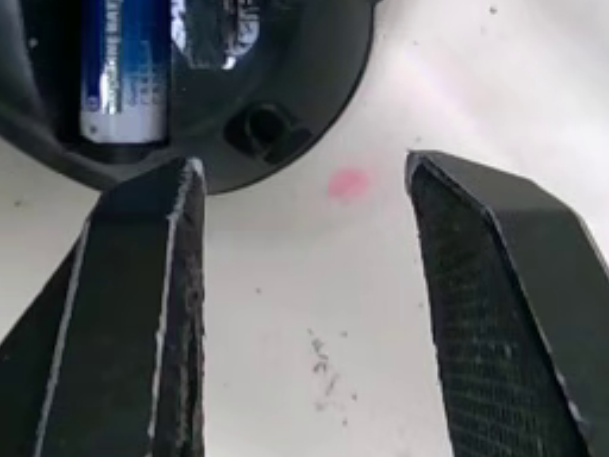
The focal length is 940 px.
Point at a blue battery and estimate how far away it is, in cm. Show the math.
Position in the image: (127, 15)
Opposite edges: (84, 19), (169, 21)
Size in pixels = √((169 - 84)² + (21 - 19)²) = 85 px
Real size ≈ 1.1 cm
Depth = focal length · real size / size in pixels = 940 · 1.1 / 85 = 12.2 cm
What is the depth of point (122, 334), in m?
0.07
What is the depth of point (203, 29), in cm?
12.4
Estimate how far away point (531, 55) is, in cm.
13.3
